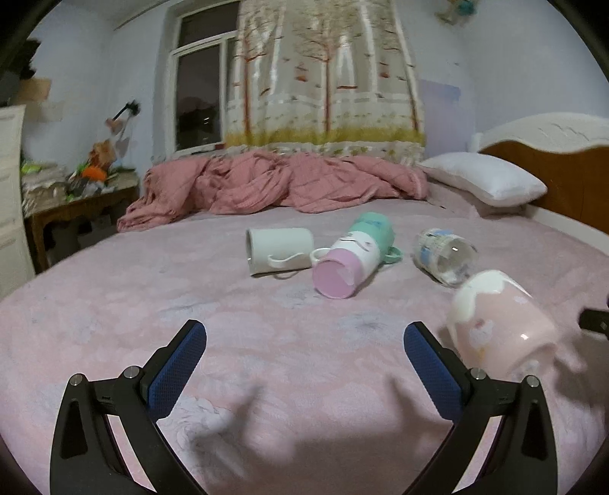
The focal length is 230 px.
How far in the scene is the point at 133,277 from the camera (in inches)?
15.62

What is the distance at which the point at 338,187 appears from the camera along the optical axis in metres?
1.041

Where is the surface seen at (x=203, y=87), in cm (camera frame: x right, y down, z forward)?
(-76.0, -126.3, 131.8)

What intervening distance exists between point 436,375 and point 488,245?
0.588 meters

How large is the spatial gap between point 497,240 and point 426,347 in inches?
25.69

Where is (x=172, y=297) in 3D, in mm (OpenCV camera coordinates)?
(-205, 67, 321)

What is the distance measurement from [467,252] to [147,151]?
1.891 metres

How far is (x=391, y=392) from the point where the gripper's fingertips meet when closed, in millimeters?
105

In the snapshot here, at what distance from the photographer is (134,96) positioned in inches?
45.31

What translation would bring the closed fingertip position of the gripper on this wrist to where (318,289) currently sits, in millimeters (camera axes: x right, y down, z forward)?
(22, 18, 210)

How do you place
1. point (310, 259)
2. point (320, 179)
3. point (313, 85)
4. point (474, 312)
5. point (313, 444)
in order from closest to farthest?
point (313, 444), point (474, 312), point (310, 259), point (320, 179), point (313, 85)

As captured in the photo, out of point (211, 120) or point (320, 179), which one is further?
point (211, 120)

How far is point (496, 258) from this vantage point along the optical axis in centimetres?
38.8

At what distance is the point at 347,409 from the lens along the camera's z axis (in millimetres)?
144

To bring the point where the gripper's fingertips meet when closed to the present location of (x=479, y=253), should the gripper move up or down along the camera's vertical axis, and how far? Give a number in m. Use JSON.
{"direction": "up", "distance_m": 0.036}

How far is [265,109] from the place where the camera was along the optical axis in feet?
3.812

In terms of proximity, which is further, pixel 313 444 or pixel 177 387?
pixel 313 444

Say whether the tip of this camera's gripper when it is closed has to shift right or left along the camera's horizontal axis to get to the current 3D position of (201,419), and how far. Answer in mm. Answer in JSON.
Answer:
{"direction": "left", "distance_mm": 75}

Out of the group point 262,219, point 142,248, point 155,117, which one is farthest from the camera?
point 155,117

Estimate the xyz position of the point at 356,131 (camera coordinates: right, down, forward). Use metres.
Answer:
(0.303, -0.702, 1.191)

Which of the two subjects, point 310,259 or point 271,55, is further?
point 271,55

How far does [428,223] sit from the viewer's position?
67.0cm

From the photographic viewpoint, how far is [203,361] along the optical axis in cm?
19.5

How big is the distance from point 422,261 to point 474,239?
30.7 cm

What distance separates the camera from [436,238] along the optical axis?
13.35 inches

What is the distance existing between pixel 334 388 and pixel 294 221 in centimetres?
65.5

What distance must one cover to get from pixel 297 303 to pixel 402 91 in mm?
1377
